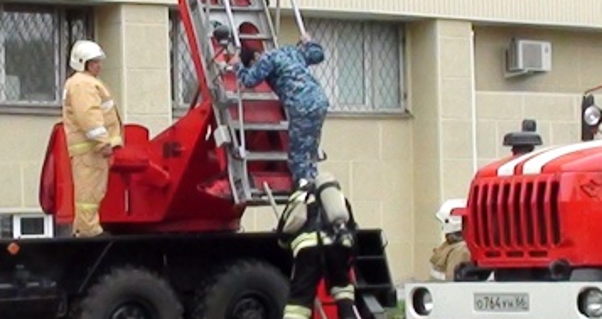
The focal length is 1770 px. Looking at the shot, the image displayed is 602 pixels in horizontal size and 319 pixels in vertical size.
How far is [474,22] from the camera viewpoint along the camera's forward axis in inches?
977

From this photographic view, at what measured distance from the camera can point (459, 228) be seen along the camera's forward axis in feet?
45.4

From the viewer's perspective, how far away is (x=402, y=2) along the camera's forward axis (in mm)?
23775

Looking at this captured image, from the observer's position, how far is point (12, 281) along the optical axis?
47.4ft

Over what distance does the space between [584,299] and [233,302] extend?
5055mm

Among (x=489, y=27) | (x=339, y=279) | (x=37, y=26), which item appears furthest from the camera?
(x=489, y=27)

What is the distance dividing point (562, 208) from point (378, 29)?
518 inches

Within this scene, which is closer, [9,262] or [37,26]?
[9,262]

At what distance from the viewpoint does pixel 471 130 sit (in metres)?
24.7

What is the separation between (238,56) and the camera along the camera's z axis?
1558 cm

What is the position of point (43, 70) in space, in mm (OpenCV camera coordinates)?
(-3118, -1081, 21378)

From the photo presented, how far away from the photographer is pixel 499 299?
1140 centimetres

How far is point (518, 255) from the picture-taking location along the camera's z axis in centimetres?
1161

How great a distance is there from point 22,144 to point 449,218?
8.46m

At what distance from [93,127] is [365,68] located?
9.58 meters

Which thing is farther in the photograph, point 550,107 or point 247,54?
point 550,107

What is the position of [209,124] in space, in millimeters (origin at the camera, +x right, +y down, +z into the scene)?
(-792, -308, 15409)

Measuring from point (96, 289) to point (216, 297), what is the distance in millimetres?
1157

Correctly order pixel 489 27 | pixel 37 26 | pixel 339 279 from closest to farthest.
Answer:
pixel 339 279
pixel 37 26
pixel 489 27

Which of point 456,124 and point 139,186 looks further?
point 456,124

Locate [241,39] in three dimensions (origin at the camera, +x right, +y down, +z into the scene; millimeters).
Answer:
(-523, -1060, 15734)

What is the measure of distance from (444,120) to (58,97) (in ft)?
18.9

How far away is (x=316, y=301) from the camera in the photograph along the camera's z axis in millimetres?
14207
